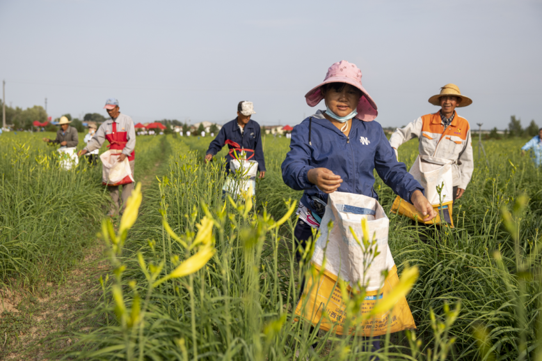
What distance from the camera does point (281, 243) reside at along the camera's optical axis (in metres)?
3.53

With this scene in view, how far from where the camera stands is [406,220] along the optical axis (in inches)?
128

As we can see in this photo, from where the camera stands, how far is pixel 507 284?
160 cm

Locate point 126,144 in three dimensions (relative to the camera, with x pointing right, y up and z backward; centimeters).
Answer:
(-202, 50, -493)

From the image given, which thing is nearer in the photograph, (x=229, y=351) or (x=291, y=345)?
(x=229, y=351)

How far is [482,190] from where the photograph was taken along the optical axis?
4.04 meters

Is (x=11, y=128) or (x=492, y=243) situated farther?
(x=11, y=128)

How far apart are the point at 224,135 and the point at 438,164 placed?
94.8 inches

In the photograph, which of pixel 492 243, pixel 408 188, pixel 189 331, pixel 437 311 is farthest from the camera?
pixel 492 243

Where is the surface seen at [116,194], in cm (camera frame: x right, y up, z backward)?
(-220, -20, -504)

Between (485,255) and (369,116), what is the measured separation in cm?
135

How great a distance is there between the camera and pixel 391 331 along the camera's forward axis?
153 centimetres

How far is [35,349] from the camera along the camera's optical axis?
7.04 feet

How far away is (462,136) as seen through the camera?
10.8ft

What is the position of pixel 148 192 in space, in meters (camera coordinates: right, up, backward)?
(-1.70, -0.16, -4.90)

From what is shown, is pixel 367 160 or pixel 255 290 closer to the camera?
pixel 255 290

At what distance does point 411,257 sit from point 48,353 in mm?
2370

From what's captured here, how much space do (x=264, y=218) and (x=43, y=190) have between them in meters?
3.63

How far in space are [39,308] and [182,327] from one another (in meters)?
2.04

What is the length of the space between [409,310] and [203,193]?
1.82 m

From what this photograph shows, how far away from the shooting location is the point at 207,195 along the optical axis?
109 inches

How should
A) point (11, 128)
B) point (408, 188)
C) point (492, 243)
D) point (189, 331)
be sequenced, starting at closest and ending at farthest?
point (189, 331) → point (408, 188) → point (492, 243) → point (11, 128)

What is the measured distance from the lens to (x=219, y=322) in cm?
119
